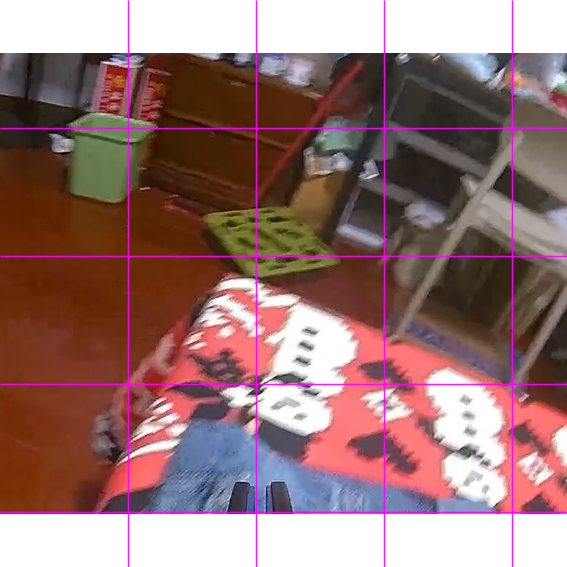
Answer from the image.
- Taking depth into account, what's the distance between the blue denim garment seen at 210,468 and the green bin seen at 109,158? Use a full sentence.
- Between the blue denim garment seen at 210,468 and the green bin seen at 109,158, the distance is 1.42 metres.
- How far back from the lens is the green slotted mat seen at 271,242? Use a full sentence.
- Looking through the camera, the green slotted mat seen at 271,242 is about 1.46 metres away.
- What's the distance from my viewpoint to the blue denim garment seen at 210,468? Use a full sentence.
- The blue denim garment seen at 210,468 sits 0.19 metres from the camera.
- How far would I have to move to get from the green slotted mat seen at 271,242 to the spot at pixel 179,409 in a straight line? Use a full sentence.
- The actual distance between the green slotted mat seen at 271,242 and the spot at pixel 179,409 is close to 1.21 metres.
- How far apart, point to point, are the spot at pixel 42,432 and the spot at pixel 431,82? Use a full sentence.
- Taking depth into account, the spot at pixel 42,432 and the spot at pixel 431,82 are 1.55 metres apart.
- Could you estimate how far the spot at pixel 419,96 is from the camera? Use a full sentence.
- The scene depth at the spot at pixel 419,96 is 1.63 metres.
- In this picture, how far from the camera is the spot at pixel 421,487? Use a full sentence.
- The spot at pixel 421,487 appears at a camera distance of 0.27 metres.
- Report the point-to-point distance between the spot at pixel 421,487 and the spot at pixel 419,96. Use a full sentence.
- distance from the spot at pixel 421,487 to the spot at pixel 419,96 is roughly 1.62 metres
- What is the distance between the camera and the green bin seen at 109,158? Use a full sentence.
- The distance from the camera to the green bin seen at 109,158 is 1.44 metres.
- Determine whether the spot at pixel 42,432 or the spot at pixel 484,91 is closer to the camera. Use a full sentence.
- In the comparison between the spot at pixel 42,432 and the spot at pixel 484,91, the closer to the camera is the spot at pixel 42,432.
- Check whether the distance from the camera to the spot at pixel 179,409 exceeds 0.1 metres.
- Yes
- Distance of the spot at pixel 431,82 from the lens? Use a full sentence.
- The camera is separated from the spot at pixel 431,82 by 1.58 metres.
